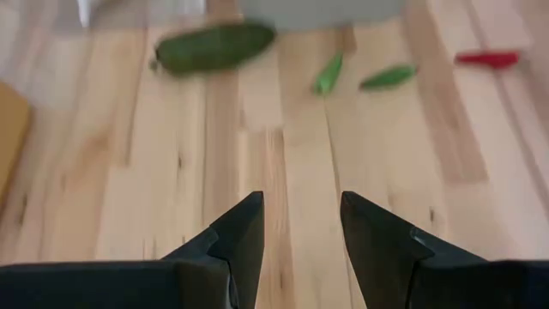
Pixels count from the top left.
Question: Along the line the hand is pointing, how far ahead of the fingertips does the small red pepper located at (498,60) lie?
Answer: 0.189 m in the pointing direction.

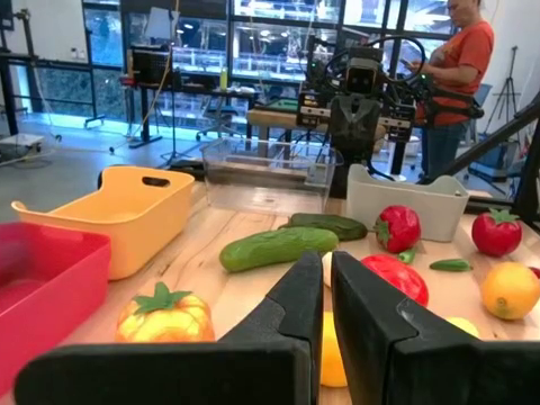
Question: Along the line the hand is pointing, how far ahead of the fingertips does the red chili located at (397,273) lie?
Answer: 0.219 m in the pointing direction.

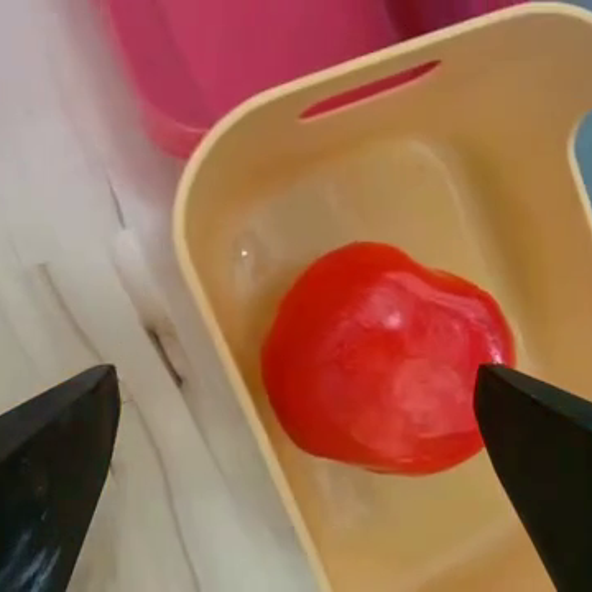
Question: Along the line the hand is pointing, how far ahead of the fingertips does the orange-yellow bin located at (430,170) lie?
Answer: 0.129 m in the pointing direction.

